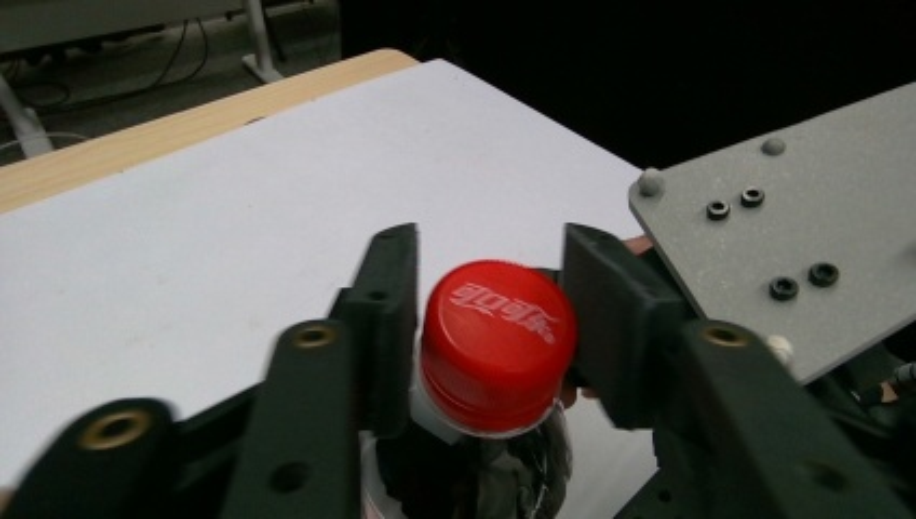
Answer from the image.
**What's the camera depth reading for the red cap at column 497, row 349?
[A] 5.7 centimeters [B] 21.7 centimeters [C] 13.9 centimeters [D] 8.9 centimeters**
[D]

**Exceeds 1.4 centimeters in width: the red cap at column 497, row 349?
[A] No [B] Yes**
[B]

**What depth does the camera see the bottle at column 497, row 420 at?
[A] 9.1 centimeters [B] 1.5 centimeters [C] 5.0 centimeters [D] 2.7 centimeters**
[A]

